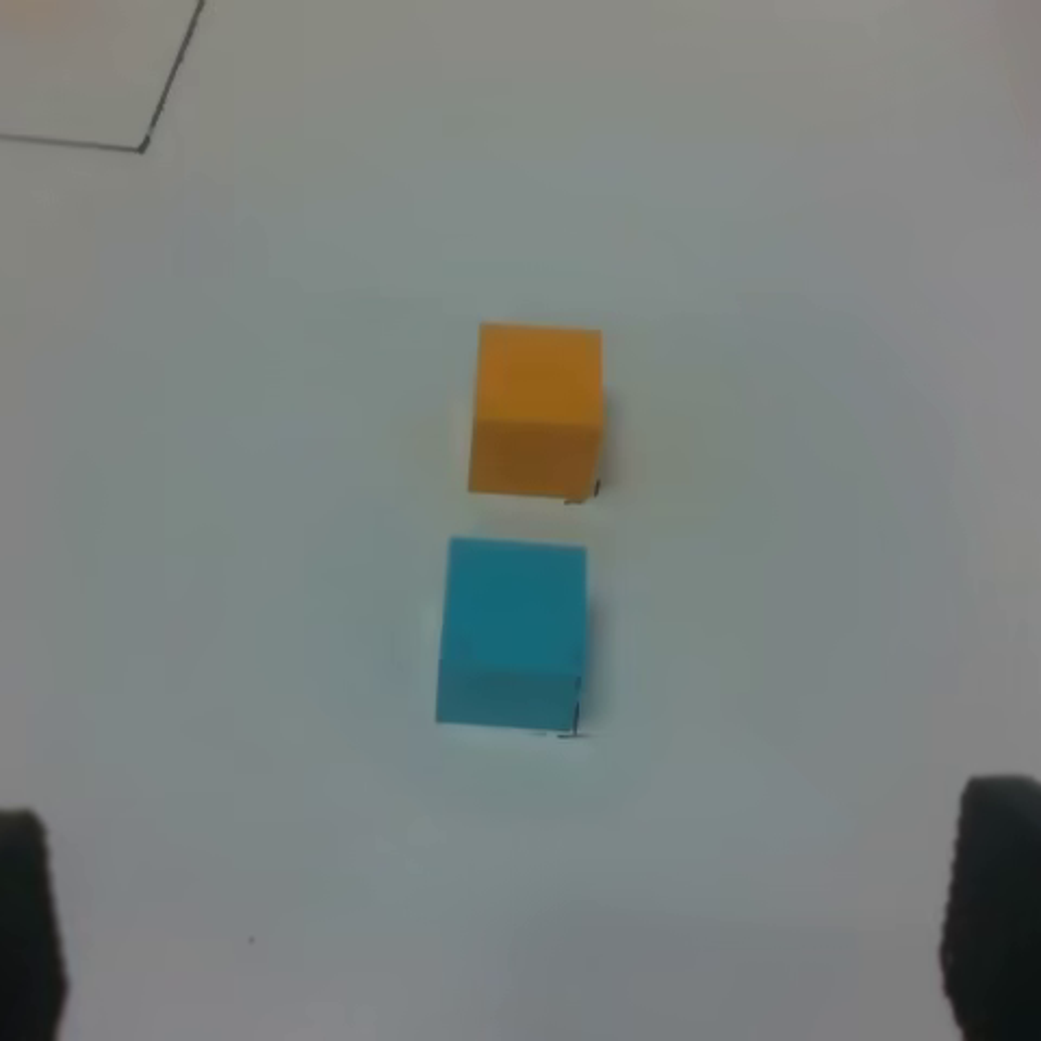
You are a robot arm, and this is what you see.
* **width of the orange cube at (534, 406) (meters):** 0.040
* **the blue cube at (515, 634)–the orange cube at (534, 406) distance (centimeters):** 8.1
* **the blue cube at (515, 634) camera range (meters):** 0.366
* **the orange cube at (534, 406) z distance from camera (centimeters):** 41.1
